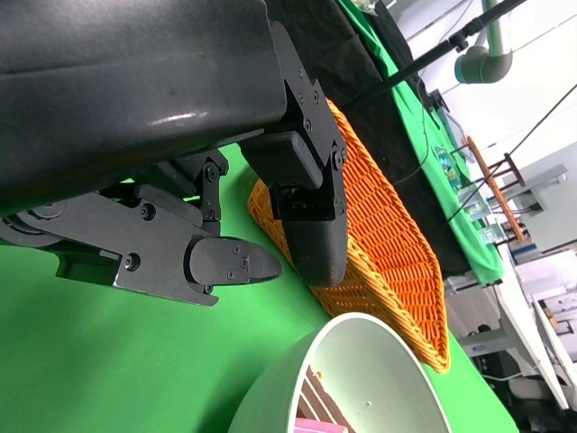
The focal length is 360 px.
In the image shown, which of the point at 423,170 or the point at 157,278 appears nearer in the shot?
the point at 157,278

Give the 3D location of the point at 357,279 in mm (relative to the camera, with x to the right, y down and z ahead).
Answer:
(56, 55, 318)

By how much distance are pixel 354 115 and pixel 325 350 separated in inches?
26.72

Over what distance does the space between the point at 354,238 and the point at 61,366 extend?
363mm

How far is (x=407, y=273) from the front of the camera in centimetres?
48.5

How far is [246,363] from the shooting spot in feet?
0.89

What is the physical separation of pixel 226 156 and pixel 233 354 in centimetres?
19.0

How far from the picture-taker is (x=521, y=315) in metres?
1.27

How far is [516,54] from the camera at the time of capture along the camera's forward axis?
1567 mm

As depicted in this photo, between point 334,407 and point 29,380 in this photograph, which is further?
point 334,407

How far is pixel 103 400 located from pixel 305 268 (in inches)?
5.30

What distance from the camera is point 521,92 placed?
1.64 m

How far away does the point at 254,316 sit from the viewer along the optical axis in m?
0.30

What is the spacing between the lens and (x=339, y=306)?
36.5 cm

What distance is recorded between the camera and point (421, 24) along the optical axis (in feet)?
4.99

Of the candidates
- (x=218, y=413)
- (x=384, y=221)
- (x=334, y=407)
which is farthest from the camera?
(x=384, y=221)

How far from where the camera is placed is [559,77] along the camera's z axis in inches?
62.50

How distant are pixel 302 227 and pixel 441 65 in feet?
5.75

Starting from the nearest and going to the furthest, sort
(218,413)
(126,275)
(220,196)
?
1. (126,275)
2. (218,413)
3. (220,196)

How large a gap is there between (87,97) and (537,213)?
5.016ft

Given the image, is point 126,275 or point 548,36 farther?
point 548,36

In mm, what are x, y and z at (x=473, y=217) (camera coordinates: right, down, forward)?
(496, 2, 974)

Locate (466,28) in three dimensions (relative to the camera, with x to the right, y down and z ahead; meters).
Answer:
(0.336, -0.370, 0.683)
